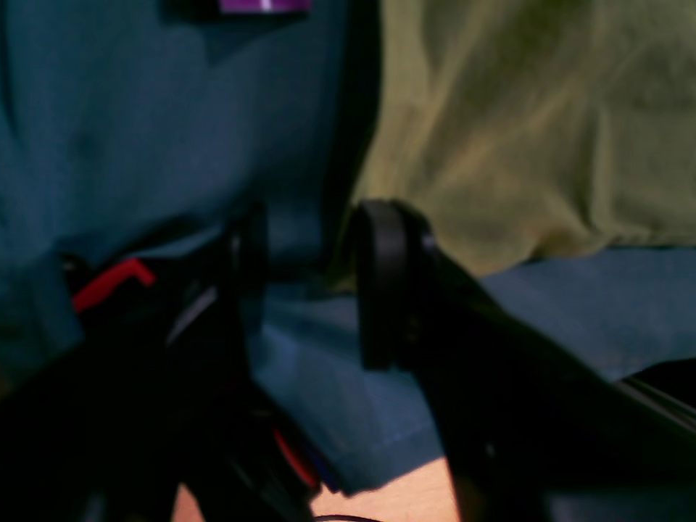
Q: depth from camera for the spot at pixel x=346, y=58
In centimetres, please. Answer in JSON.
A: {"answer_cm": 12.1}
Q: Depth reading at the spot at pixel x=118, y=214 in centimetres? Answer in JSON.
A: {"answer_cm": 10.6}
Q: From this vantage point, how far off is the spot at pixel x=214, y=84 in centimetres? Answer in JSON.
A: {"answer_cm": 11.1}
